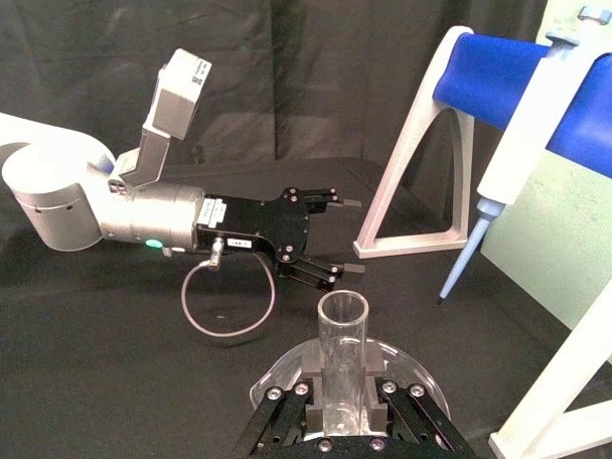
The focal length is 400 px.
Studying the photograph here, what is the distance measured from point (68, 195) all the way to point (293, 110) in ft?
1.677

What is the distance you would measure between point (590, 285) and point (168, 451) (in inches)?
28.86

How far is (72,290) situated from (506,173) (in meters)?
0.435

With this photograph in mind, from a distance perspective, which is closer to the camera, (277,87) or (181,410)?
(181,410)

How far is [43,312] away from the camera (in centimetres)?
39.7

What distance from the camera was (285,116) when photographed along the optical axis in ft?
2.480

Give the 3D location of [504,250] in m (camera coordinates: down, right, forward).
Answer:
(0.046, 0.449, 0.885)

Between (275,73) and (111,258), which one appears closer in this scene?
(111,258)

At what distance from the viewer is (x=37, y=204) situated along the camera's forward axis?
309 mm

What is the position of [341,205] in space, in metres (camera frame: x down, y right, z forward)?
(-0.023, 0.035, 0.392)

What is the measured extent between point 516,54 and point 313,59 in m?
0.452

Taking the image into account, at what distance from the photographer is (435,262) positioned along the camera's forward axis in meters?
0.517

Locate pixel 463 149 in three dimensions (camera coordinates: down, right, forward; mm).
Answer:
(-96, 189, 471)

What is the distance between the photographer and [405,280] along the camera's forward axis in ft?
1.585

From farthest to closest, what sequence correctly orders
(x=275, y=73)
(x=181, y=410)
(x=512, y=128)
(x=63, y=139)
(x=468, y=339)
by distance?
(x=275, y=73) > (x=468, y=339) > (x=63, y=139) > (x=181, y=410) > (x=512, y=128)

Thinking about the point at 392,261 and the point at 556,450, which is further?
the point at 392,261

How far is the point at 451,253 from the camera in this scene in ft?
1.768

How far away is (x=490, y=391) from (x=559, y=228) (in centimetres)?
51.7

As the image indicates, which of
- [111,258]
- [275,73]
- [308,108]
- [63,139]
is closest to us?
[63,139]

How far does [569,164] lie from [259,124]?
1.860 ft

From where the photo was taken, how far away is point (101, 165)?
35.7cm

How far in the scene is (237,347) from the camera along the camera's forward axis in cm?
37.2

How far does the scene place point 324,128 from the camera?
79.0 cm
